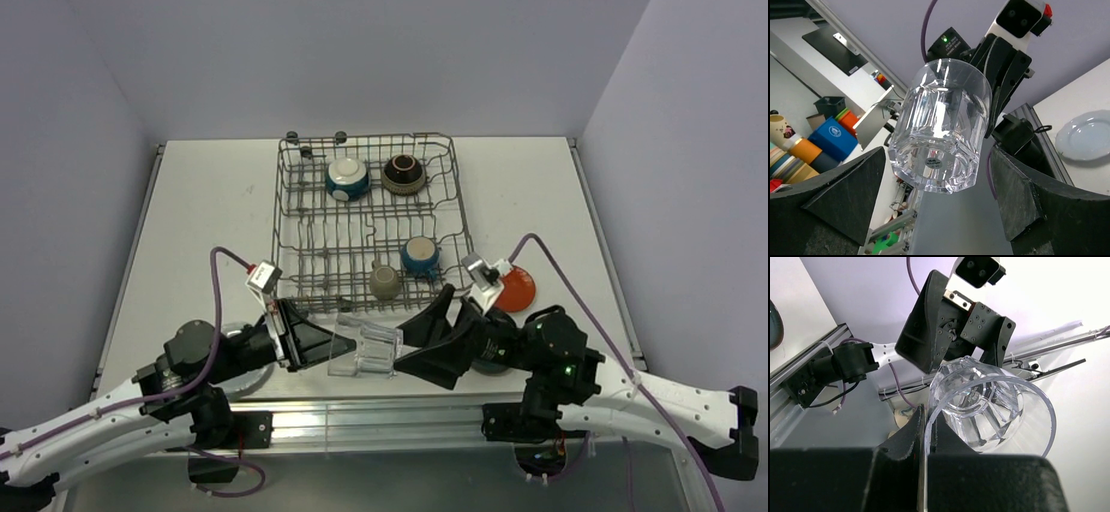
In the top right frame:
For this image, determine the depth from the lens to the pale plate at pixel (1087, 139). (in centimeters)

46.8 centimeters

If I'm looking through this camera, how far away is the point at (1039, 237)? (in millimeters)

72 millimeters

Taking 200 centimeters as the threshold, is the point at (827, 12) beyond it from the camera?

nope

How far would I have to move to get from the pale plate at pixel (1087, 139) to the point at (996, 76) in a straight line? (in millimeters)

368 millimeters

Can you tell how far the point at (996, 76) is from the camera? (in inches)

9.1 inches

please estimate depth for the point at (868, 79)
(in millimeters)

3436 millimeters

